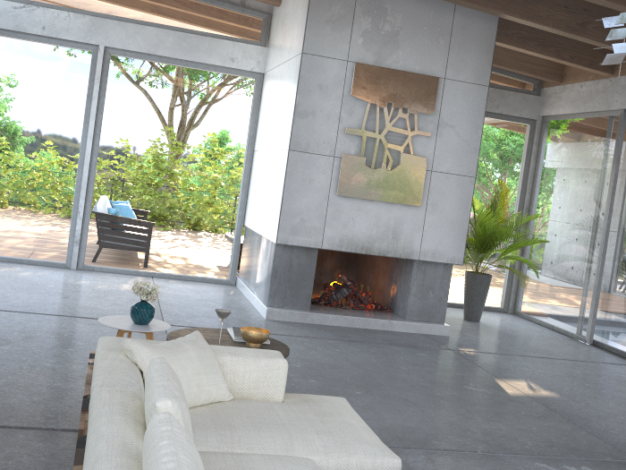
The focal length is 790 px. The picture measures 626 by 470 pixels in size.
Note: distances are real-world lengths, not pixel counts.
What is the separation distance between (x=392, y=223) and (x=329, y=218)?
67 cm

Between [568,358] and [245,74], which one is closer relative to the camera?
[568,358]

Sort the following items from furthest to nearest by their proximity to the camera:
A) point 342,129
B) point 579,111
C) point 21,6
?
1. point 579,111
2. point 21,6
3. point 342,129

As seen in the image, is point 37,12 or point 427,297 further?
point 37,12

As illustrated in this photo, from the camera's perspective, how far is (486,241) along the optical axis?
9629 mm

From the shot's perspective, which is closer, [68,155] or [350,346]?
[350,346]

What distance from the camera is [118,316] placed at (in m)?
4.52

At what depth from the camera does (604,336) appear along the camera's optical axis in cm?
909

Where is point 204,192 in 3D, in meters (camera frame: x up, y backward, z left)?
(0.54, -9.86, 1.35)

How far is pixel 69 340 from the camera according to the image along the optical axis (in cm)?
602

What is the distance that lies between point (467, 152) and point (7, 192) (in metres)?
5.32

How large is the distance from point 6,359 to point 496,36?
20.2ft

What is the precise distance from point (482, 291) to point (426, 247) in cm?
169

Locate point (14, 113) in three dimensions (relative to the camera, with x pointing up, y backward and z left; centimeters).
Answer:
(142, -925, 348)

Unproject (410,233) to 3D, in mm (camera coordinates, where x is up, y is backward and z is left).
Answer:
(20, -8265, -1022)

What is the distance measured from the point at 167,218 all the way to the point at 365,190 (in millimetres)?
2906

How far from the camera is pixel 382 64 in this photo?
315 inches

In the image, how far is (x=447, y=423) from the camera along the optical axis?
5196mm

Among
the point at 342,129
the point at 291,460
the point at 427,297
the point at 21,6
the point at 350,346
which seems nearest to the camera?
the point at 291,460

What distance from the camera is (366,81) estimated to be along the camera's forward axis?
7949mm

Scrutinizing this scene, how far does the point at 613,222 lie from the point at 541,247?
4.62 feet

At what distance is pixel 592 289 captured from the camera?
30.4 ft

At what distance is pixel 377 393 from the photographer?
572 centimetres
